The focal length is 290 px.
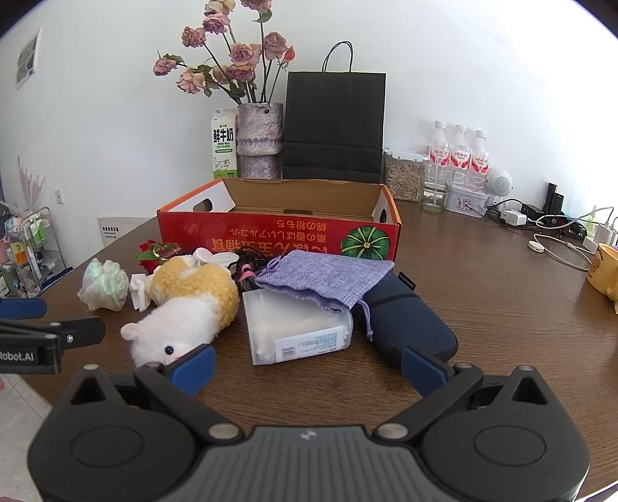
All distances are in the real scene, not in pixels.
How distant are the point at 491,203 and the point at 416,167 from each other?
0.861 feet

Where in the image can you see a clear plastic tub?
(297, 328)

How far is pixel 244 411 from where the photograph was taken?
18.9cm

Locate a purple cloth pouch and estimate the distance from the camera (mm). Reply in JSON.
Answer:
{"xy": [325, 278], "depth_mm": 251}

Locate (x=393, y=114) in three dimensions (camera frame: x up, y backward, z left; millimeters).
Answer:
(454, -678, -233)

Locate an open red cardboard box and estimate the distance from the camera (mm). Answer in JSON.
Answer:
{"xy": [278, 239], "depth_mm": 351}

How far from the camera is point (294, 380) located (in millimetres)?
217

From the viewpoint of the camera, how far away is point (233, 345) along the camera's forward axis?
24.7cm

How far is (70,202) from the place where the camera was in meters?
1.09

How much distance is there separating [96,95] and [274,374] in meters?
1.36

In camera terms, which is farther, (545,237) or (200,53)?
(200,53)

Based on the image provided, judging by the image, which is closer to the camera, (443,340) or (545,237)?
(443,340)

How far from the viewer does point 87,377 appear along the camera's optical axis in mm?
66

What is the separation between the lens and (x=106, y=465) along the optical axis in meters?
0.04

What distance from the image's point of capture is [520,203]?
68.1 centimetres

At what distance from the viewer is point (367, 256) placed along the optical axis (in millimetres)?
345

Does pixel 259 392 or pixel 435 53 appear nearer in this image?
pixel 259 392

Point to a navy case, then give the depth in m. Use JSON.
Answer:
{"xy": [406, 317], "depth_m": 0.240}

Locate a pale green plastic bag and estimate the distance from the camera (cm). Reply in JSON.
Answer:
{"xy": [104, 286], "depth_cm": 25.2}

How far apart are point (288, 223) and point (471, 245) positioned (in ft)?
1.13

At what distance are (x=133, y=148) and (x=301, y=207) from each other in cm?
83.5

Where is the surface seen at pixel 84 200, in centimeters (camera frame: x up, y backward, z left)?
(38.9, -106.1, 111.9)

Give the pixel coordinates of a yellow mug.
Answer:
(605, 272)
